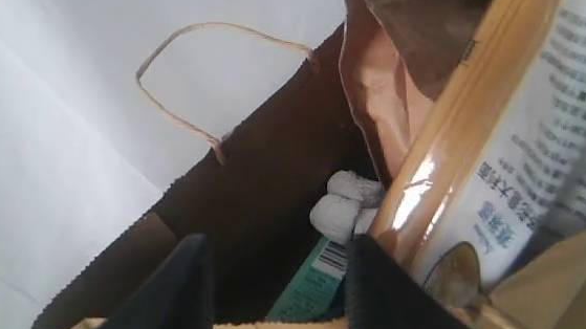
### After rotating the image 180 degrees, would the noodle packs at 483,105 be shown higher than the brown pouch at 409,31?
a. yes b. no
a

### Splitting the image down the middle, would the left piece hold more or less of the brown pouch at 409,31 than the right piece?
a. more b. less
b

